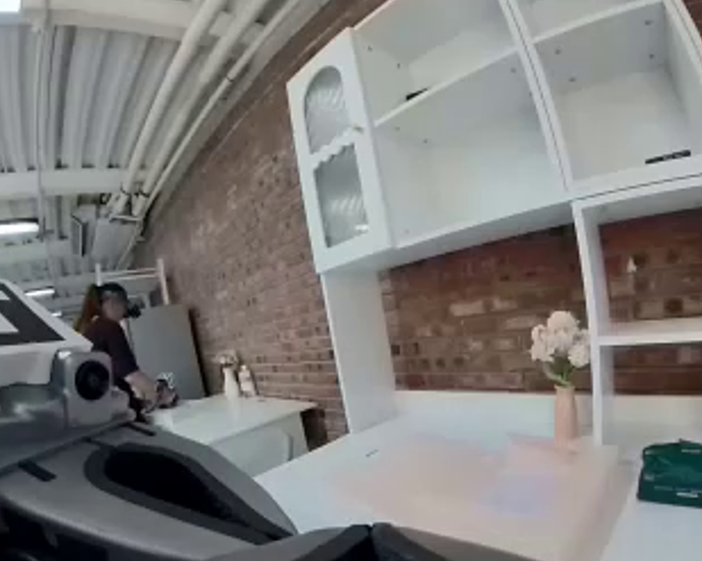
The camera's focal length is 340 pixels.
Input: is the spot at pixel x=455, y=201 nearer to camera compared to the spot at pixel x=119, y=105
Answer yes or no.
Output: Yes.
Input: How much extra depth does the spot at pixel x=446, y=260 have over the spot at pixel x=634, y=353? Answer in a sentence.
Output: The gap is 40.0 centimeters.
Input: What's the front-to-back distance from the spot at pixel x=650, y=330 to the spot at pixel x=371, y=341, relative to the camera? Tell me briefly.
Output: 63.1 centimeters behind.
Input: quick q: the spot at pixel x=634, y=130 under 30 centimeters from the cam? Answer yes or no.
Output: No.
